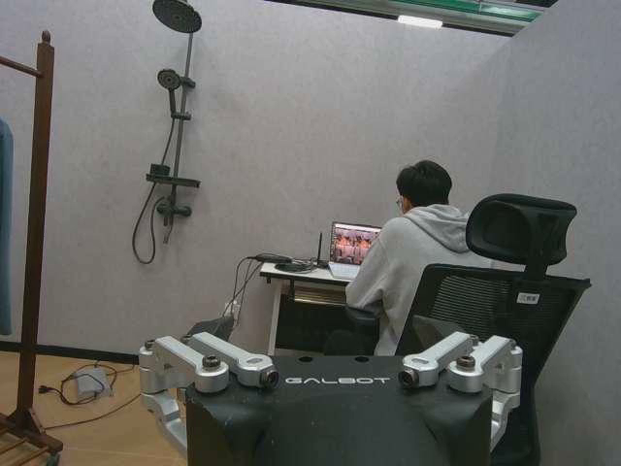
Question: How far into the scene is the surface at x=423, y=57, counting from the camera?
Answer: 2.14m

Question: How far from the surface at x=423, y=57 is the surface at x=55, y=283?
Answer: 2.47m

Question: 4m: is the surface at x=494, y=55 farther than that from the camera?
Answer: no

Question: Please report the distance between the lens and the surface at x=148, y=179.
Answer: 2.02m

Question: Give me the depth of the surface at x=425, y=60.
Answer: 2.14m

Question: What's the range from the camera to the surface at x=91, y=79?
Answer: 2.10m

